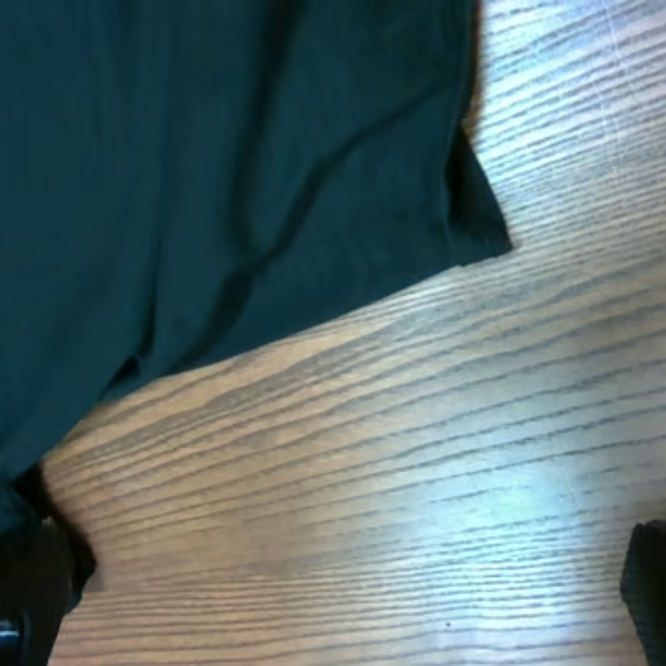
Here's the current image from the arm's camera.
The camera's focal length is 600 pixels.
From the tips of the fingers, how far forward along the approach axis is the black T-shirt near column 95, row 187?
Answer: 22.5 centimetres.
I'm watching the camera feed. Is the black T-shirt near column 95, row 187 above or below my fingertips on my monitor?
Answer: The black T-shirt near column 95, row 187 appears above the fingertips in the picture.
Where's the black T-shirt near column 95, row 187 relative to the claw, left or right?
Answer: That's left.
